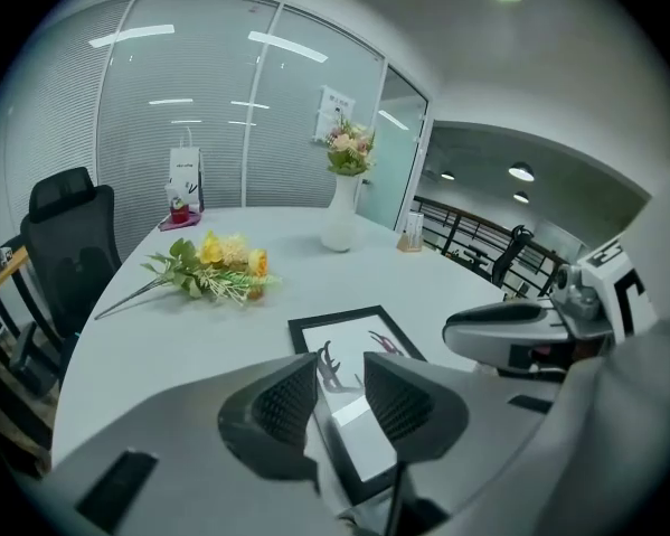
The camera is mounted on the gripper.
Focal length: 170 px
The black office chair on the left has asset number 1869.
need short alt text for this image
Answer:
Gripper reaching toward a black picture frame
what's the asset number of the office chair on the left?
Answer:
Its asset number is 1869.
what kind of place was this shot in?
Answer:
It looks like an office or meeting room with glass partition walls.
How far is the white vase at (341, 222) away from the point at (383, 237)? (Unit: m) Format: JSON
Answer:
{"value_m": 0.304}
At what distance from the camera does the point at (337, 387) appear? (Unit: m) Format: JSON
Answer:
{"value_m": 0.153}
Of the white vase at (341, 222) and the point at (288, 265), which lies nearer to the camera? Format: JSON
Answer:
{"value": "point at (288, 265)"}
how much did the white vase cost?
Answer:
Can't tell from the photo
